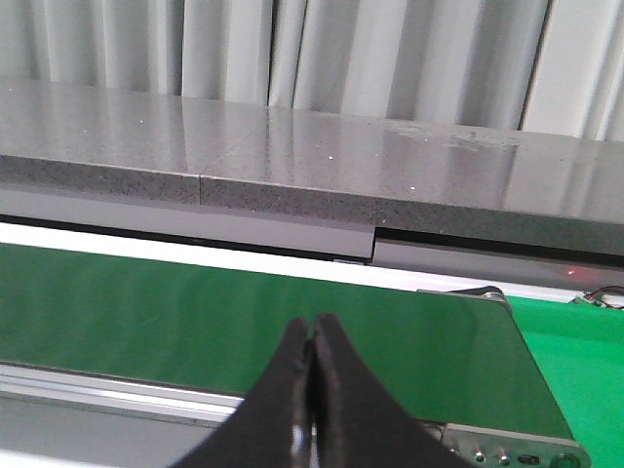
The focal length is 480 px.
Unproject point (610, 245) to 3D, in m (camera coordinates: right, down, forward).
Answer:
(0.348, 0.026, 0.559)

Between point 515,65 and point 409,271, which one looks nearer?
point 409,271

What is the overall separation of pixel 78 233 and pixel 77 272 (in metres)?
0.25

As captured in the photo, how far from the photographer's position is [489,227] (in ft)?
1.87

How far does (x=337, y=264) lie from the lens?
61.3cm

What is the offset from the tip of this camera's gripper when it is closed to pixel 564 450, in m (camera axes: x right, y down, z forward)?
(0.139, 0.095, 0.153)

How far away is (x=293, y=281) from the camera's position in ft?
1.36

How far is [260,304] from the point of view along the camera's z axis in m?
0.38

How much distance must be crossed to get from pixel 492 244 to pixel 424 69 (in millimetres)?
662

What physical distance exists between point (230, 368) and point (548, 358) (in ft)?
1.03

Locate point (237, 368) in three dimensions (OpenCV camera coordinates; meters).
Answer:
(-0.046, 0.092, 0.307)

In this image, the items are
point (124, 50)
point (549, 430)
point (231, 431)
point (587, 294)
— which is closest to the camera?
point (231, 431)

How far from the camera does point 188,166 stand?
0.62m

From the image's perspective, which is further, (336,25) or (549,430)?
(336,25)

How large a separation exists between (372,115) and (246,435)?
1129mm

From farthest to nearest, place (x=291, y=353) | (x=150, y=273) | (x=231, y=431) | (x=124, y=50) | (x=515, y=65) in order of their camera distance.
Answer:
(x=124, y=50)
(x=515, y=65)
(x=150, y=273)
(x=291, y=353)
(x=231, y=431)

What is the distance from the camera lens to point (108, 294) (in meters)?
0.38

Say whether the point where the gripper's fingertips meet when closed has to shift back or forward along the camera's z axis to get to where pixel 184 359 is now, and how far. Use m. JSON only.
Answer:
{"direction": "forward", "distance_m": 0.194}

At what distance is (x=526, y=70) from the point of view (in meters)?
1.08

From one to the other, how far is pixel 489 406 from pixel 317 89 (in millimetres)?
963

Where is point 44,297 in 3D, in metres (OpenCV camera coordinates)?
(-0.200, 0.057, 0.365)

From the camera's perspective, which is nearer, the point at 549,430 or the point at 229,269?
the point at 549,430

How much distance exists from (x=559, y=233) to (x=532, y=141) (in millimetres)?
505

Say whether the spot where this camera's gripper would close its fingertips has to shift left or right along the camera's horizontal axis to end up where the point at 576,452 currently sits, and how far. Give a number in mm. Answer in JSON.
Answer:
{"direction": "right", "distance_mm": 146}

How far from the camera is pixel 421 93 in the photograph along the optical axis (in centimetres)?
115.2

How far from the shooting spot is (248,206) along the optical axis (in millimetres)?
597

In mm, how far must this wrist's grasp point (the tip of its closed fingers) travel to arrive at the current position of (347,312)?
264
